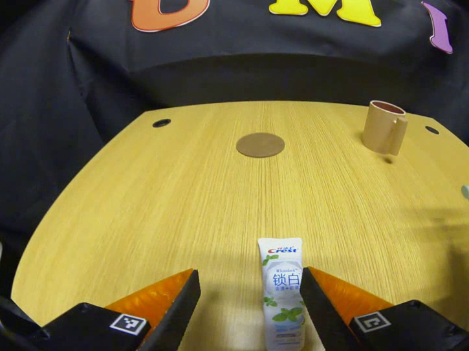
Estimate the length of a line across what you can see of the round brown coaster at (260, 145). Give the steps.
Physical size ≈ 8.2 cm
Edge pixels: (235, 145), (284, 145)
Apparent size = 284 - 235 = 49 px
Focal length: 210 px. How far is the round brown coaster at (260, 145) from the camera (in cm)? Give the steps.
Depth = focal length × physical size / apparent size = 210 × 8.2 / 49 = 35.1 cm
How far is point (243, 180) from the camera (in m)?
0.27
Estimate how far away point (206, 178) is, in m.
0.28
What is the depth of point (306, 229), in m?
0.21
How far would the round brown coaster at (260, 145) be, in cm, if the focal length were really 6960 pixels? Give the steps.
Depth = focal length × physical size / apparent size = 6960 × 8.2 / 49 = 1164.7 cm
